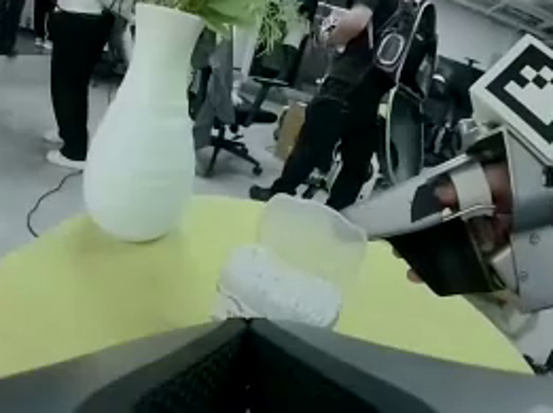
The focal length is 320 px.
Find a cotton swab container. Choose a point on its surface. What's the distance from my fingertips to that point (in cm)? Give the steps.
Where the fingertips would meet: at (263, 316), depth ≈ 11.0 cm
Cotton swab container: at (276, 286), depth ≈ 16.5 cm
Forward = object depth - fingertip depth = 16.5 - 11.0 = 5.5 cm
Right of the fingertips ≈ 1.1 cm
Down from the fingertips ≈ 1.0 cm
Total distance = sqrt(forward^2 + right^2 + down^2) = sqrt(5.5^2 + 1.1^2 + 1.0^2) = 5.7 cm
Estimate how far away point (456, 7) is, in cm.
395.8
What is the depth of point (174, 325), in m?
0.211
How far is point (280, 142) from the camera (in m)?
2.704
